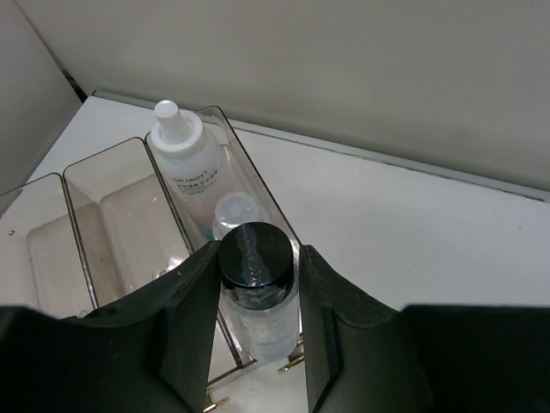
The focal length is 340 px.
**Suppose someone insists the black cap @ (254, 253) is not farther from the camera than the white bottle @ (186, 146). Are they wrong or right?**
right

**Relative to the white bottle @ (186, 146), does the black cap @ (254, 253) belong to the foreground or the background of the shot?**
the foreground

